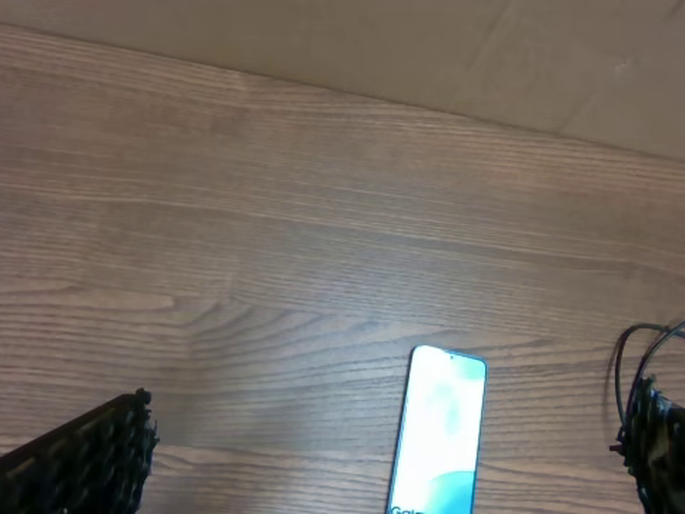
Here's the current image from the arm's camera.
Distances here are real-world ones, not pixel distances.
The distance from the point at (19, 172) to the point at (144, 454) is 18 inches.
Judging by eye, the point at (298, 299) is 17 inches from the camera.
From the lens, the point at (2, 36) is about 19 inches away.
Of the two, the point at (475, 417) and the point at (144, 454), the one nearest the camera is the point at (144, 454).
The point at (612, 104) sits 19 inches from the camera.
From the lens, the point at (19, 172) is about 17 inches away.
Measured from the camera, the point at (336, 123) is 20 inches away.
